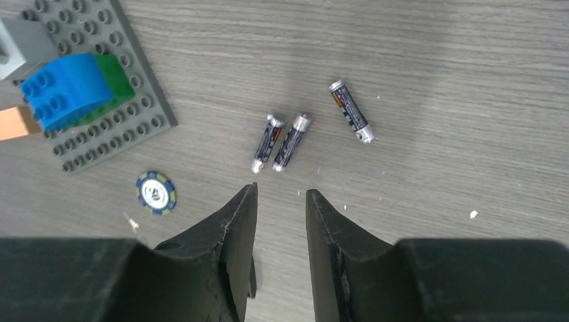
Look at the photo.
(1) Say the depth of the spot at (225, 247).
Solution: 0.075 m.
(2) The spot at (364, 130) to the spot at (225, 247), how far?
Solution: 0.127 m.
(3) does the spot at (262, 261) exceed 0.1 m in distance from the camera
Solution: Yes.
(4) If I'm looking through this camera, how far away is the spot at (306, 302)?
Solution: 0.240 m.
